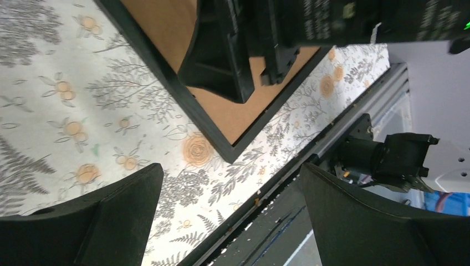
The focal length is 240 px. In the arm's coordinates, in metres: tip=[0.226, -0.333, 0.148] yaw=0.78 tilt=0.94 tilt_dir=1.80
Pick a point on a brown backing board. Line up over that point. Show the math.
Brown backing board: at (165, 16)
Going straight down, the gripper lands at: (160, 140)
Offset right in the picture ≈ 0.003 m
Offset up in the picture ≈ 0.125 m
Picture right, in the arm's axes = (cos(yaw), sin(yaw)) = (cos(0.78), sin(0.78)) = (0.711, 0.703)
Picture up, in the arm's axes = (-sin(yaw), cos(yaw)) = (-0.703, 0.711)
Move = offset right * picture right + offset up * picture up = 0.003 * (0.711, 0.703) + 0.125 * (-0.703, 0.711) = (-0.086, 0.091) m
Target = tip + move = (0.226, -0.333) + (-0.086, 0.091) = (0.140, -0.242) m
Distance to move = sqrt((-0.086)^2 + 0.091^2) = 0.125 m
Already lined up (within 0.02 m)? 0.125 >= 0.02, so no
